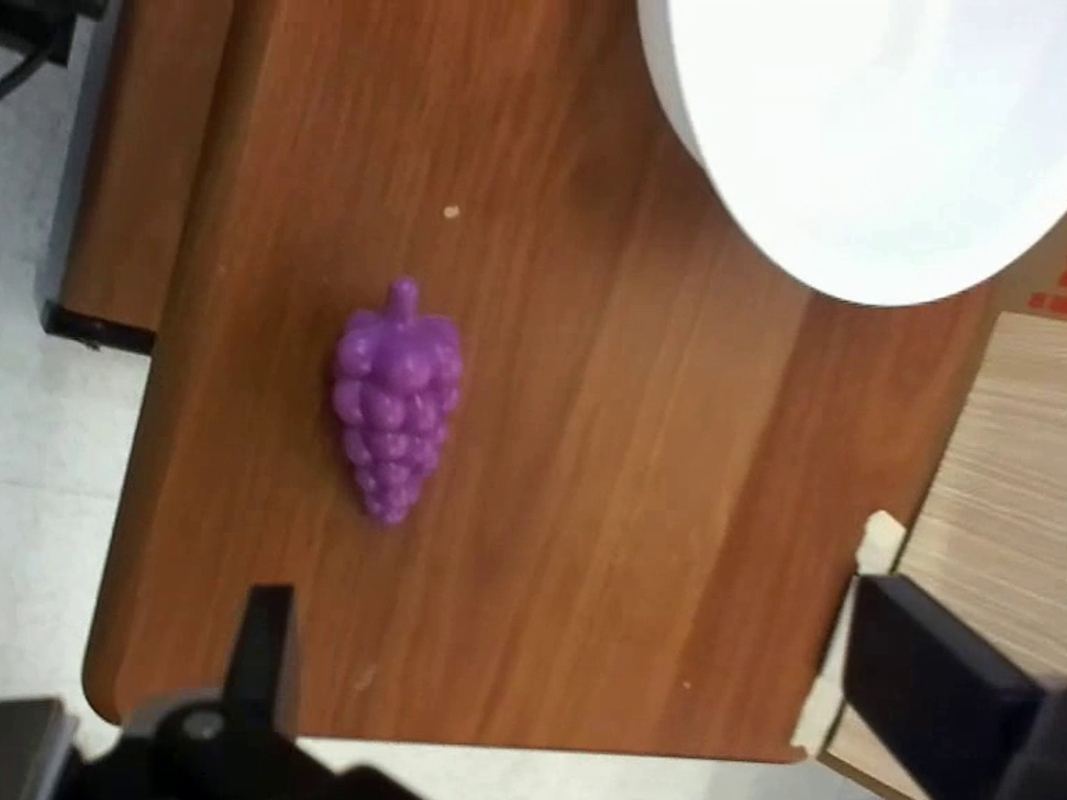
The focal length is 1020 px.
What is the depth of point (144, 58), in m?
0.78
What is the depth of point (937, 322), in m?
0.45
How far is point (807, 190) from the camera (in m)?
0.35
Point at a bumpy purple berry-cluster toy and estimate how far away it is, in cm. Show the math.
Location: (399, 395)
Endpoints: (330, 402), (457, 402)
Span in pixels = 457 - 330 = 127 px
Physical span ≈ 4.0 cm
Depth = focal length * physical span / span in pixels = 1020 * 4.0 / 127 = 32.1 cm
